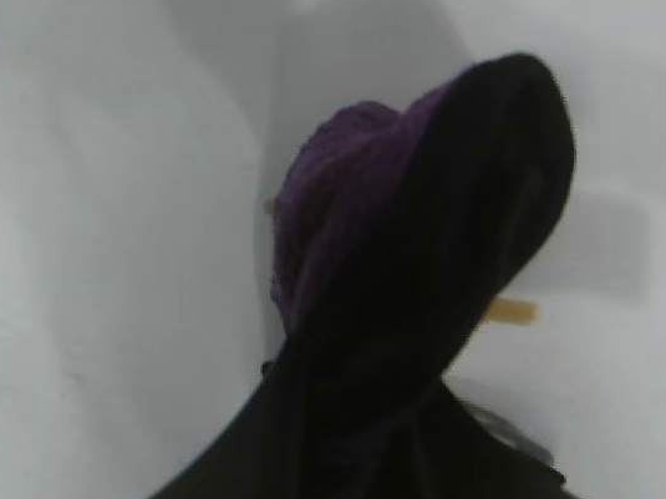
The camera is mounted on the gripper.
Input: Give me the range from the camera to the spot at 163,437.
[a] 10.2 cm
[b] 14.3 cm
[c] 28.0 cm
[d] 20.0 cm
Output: [d]
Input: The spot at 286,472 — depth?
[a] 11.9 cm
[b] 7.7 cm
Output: [b]
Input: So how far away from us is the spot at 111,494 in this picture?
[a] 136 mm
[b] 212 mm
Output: [b]
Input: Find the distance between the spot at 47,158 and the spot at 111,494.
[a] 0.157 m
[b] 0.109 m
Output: [b]
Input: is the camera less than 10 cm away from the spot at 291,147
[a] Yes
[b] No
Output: [b]
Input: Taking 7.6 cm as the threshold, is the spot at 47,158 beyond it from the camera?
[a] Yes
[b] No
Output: [a]
